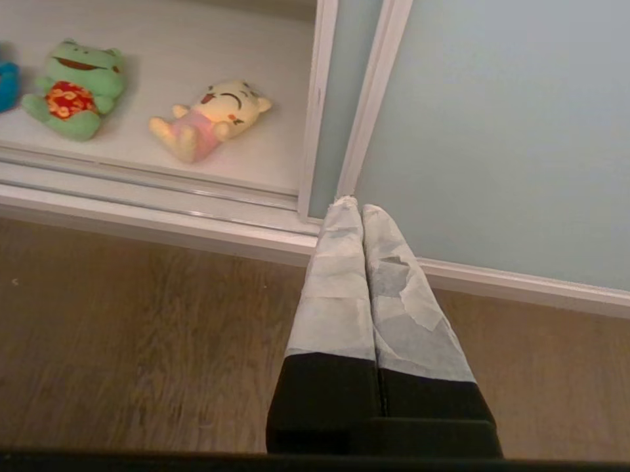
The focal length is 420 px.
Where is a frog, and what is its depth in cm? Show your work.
Position in the image: (82, 82)
Opposite edges: (51, 129), (101, 49)
Span in the image = √((101 - 51)² + (129 - 49)²) = 94 px
Real span ≈ 17.1 cm
Depth = focal length × real span / span in the image = 420 × 17.1 / 94 = 76.4 cm
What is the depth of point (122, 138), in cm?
76.2
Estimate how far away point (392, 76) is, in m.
0.375
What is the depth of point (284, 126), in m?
0.818
